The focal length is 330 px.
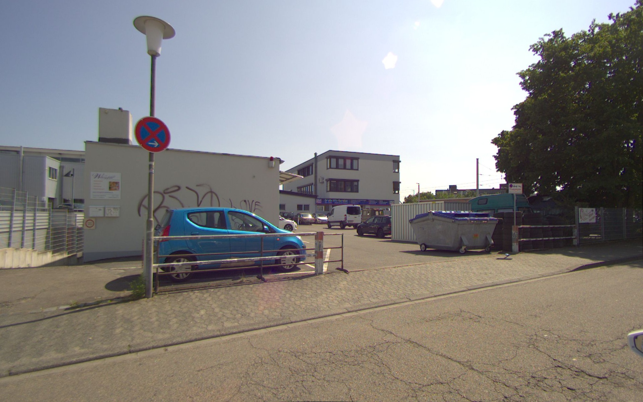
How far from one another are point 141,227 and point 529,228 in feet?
45.8

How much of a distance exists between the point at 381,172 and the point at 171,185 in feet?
153

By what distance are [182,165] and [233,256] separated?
5.33 m

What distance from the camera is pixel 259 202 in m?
11.9

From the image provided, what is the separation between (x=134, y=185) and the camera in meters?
10.5

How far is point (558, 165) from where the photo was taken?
62.6ft

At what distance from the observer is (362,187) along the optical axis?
175 ft

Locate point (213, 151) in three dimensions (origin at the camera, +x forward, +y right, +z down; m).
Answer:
(11.41, -3.81, -1.74)

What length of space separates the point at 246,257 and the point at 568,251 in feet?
35.9

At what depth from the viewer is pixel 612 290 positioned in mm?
6283

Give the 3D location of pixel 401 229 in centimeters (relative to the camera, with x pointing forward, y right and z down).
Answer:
(1918, 451, 149)

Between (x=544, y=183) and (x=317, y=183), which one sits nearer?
(x=544, y=183)

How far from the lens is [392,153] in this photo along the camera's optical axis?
5575cm

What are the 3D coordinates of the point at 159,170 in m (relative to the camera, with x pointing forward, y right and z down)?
(10.76, -5.36, -1.04)

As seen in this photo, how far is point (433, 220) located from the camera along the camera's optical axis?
39.5ft

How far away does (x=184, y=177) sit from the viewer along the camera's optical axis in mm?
11025

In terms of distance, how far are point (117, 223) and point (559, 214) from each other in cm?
1707

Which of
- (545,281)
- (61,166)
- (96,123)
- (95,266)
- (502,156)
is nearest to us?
(545,281)

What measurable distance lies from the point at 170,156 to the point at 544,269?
11.6 meters

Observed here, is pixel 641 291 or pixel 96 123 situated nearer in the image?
pixel 641 291

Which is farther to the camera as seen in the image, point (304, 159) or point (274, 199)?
point (304, 159)

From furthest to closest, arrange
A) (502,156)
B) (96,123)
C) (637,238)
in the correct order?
(502,156) → (637,238) → (96,123)

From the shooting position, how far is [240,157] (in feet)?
38.4
